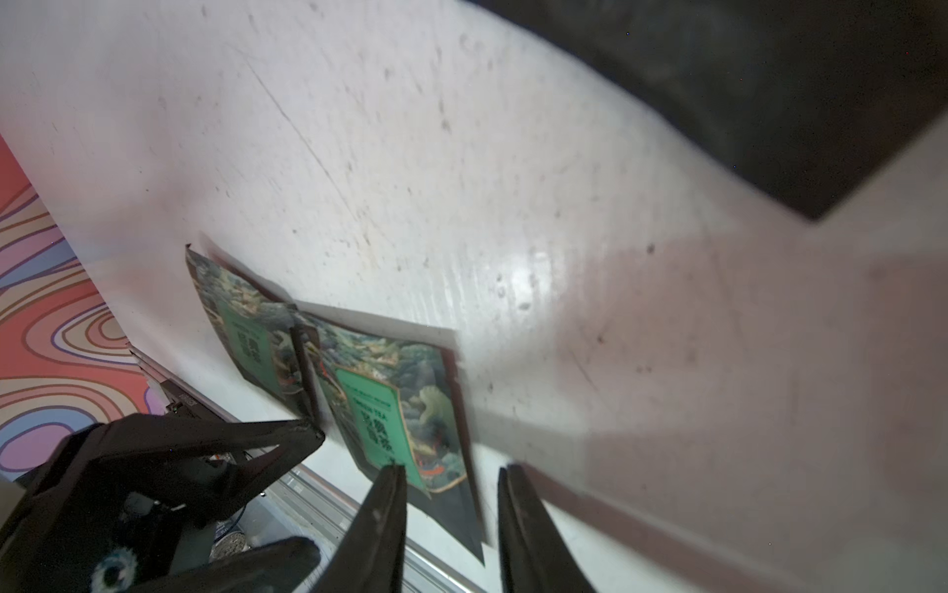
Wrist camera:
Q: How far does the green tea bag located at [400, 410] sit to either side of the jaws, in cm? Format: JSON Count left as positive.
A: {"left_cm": 2.1}
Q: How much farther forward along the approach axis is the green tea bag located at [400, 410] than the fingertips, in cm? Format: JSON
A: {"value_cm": 2.4}
